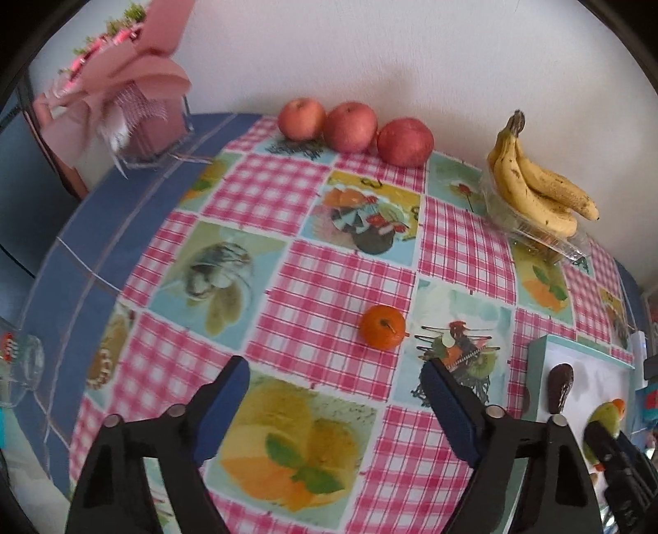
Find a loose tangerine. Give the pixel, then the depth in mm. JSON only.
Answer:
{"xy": [383, 327], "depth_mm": 187}

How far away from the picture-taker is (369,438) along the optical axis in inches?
6.87

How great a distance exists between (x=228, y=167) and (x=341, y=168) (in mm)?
153

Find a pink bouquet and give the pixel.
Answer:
(123, 103)

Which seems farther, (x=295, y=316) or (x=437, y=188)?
(x=437, y=188)

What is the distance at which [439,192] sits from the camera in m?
0.302

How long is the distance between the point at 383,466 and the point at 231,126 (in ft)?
1.724

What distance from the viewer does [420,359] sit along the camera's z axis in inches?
8.07

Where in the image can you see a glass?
(21, 362)

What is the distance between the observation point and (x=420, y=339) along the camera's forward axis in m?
0.212

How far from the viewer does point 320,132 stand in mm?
318

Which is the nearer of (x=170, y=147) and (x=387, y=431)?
(x=387, y=431)

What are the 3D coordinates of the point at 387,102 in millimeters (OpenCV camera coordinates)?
(85, -293, 309)

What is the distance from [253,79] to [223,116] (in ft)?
0.335

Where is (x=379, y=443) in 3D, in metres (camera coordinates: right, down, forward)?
(0.037, 0.123, 0.173)

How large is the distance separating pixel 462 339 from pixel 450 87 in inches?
13.74

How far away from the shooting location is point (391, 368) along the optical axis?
0.201 metres

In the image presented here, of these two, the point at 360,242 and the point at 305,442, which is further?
the point at 360,242

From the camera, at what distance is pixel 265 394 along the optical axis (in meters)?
0.185

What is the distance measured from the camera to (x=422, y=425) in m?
0.179
